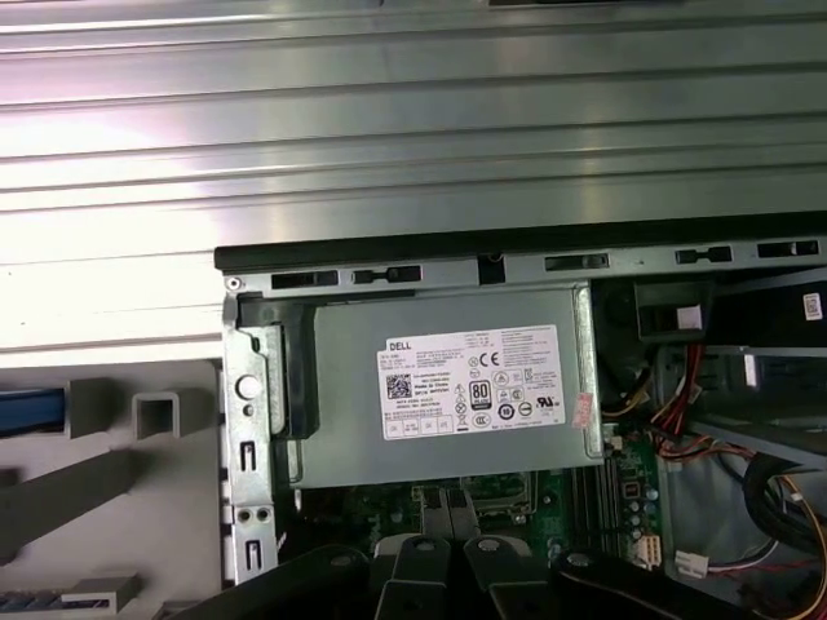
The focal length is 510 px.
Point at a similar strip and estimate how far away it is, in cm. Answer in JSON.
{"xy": [25, 406], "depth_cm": 29.3}
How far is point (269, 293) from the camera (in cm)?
20.7
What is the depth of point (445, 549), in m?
0.113
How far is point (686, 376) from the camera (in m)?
0.320
